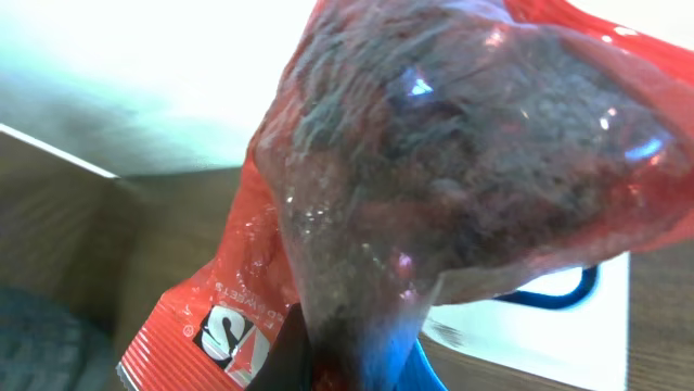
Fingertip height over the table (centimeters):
13.7
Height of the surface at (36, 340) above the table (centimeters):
7.4
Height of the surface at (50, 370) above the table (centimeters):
4.9
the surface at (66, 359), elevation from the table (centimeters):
3.8
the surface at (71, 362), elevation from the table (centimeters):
3.1
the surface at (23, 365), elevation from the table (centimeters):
7.6
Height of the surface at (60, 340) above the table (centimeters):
5.1
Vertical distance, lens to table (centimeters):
21.9
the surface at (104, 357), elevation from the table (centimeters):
0.0
